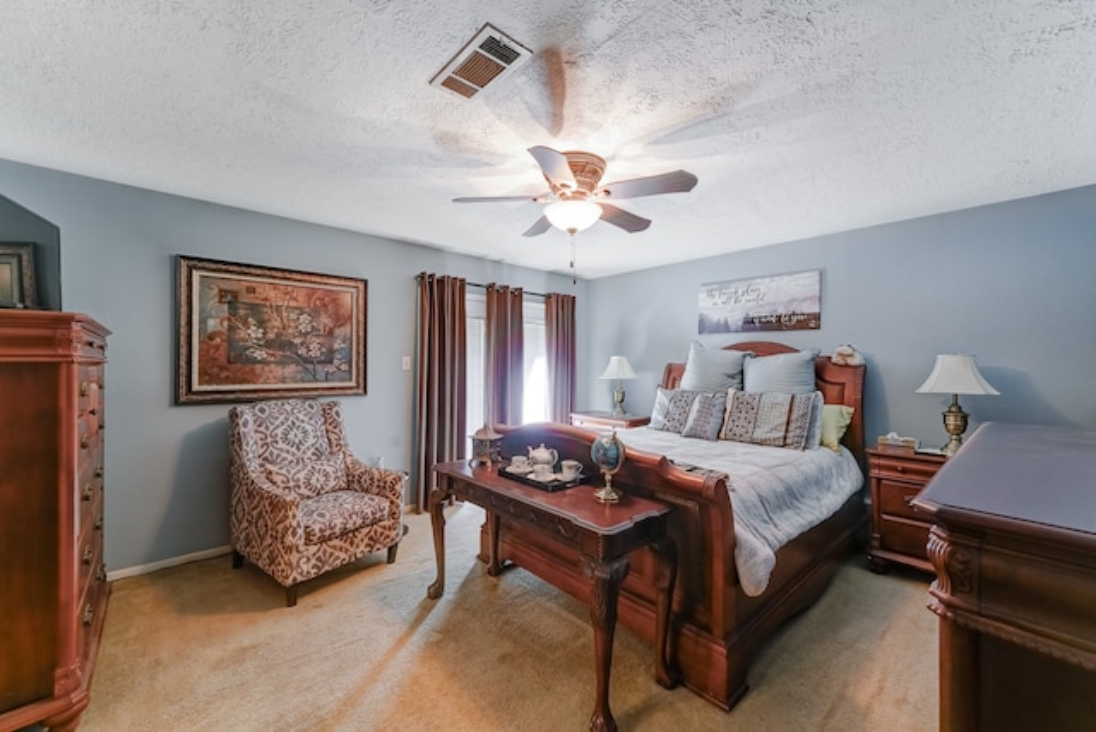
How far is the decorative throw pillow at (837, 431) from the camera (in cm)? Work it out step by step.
Opposite edges: (842, 404), (829, 449)
Physical size ≈ 33.6 cm
Size in pixels = sqrt((842 - 829)^2 + (449 - 404)^2) = 47 px
Focal length ≈ 460 px
Distance = focal length * physical size / size in pixels = 460 * 33.6 / 47 = 328.9 cm
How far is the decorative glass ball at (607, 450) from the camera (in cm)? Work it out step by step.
Opposite edges: (609, 432), (609, 473)
Physical size ≈ 17.3 cm
Size in pixels = 473 - 432 = 41 px
Distance = focal length * physical size / size in pixels = 460 * 17.3 / 41 = 194.1 cm
